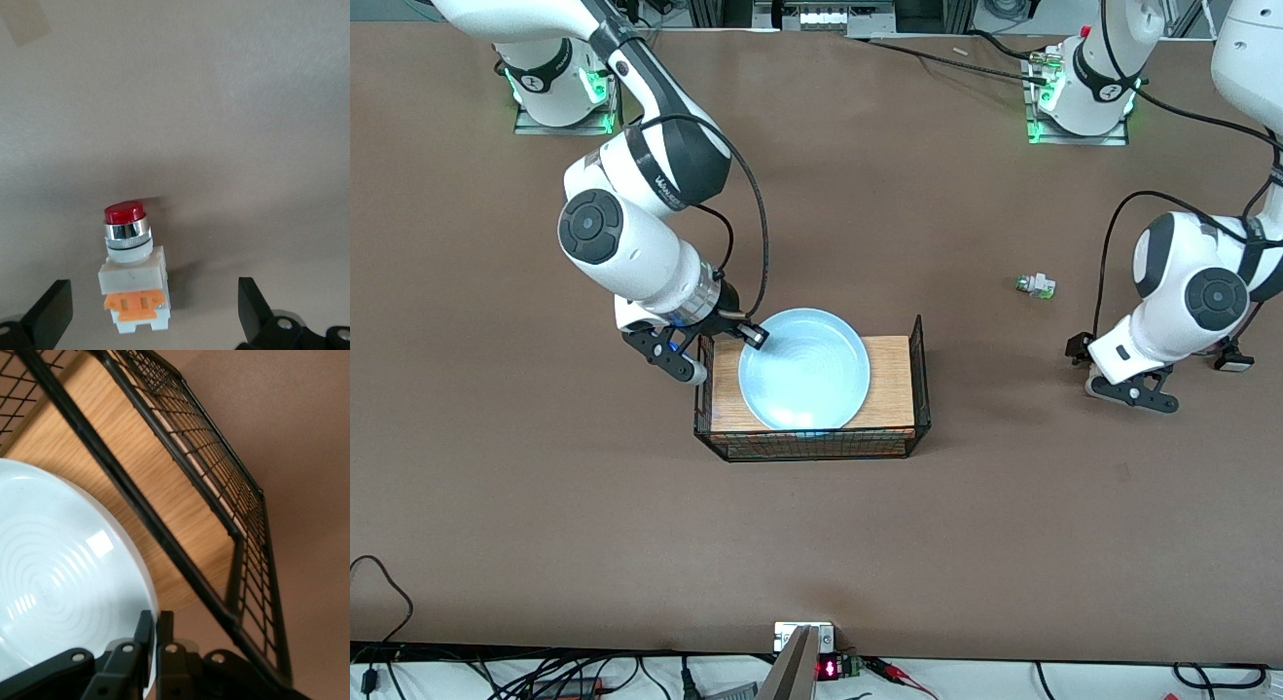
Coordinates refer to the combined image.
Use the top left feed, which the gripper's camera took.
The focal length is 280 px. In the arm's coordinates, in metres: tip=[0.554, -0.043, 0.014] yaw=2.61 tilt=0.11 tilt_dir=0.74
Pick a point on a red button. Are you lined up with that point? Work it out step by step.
Red button: pixel (131, 278)
Going straight down, the gripper lands at: (156, 284)
Gap right in the image ~ -0.014 m
Gap up in the image ~ 0.004 m
Image right, in the arm's axes = (cos(yaw), sin(yaw)) = (cos(2.61), sin(2.61)) = (-0.862, 0.507)
Image up, in the arm's axes = (-sin(yaw), cos(yaw)) = (-0.507, -0.862)
Move = gap right * image right + gap up * image up = -0.014 * (-0.862, 0.507) + 0.004 * (-0.507, -0.862) = (0.010, -0.011) m
New position = tip + move = (0.554, -0.043) + (0.010, -0.011) = (0.564, -0.054) m
Distance to move = sqrt(0.010**2 + (-0.011)**2) = 0.015 m
Lined up (within 0.02 m)? 0.015 < 0.02, so yes
